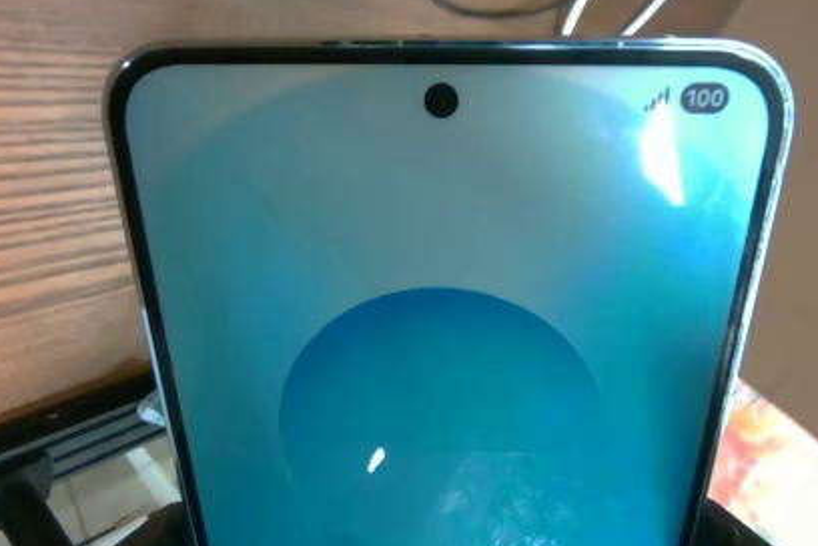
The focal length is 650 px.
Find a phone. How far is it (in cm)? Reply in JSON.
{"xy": [446, 221], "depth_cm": 7.2}
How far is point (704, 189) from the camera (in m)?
0.070
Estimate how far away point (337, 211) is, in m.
0.072
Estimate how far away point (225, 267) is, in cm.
7.5
